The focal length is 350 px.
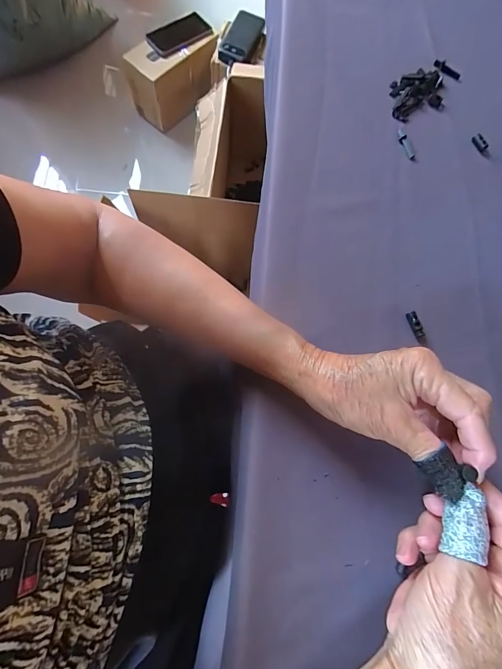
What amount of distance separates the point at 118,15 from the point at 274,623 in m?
1.672

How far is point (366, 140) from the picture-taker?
0.390m

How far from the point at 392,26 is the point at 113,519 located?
2.023 feet

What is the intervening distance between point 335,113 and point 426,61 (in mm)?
144

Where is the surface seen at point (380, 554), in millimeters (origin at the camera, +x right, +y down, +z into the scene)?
(101, 171, 273)

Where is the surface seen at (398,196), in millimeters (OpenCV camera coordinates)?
(156, -147, 372)

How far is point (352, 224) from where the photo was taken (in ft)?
1.167

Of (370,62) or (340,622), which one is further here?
(370,62)

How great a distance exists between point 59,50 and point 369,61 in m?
1.008

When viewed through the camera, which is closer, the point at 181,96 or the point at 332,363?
the point at 332,363

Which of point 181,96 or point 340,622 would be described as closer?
point 340,622

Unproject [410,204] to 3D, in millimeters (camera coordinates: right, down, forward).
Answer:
(168, -138, 370)

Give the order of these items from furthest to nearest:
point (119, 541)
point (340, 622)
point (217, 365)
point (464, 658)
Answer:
point (217, 365) > point (340, 622) > point (119, 541) > point (464, 658)

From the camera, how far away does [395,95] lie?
0.412 meters

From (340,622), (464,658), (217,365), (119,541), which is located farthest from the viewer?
(217,365)

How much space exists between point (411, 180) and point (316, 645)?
0.431 meters

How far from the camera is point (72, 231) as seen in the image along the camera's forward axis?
25.8 cm

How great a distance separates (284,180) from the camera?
37.6 centimetres

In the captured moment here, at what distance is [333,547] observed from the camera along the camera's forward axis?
274 mm

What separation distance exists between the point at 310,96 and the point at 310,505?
1.428ft

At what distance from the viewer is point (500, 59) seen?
43.5 centimetres

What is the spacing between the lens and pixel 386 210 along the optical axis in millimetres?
364

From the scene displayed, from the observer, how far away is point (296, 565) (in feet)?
0.886
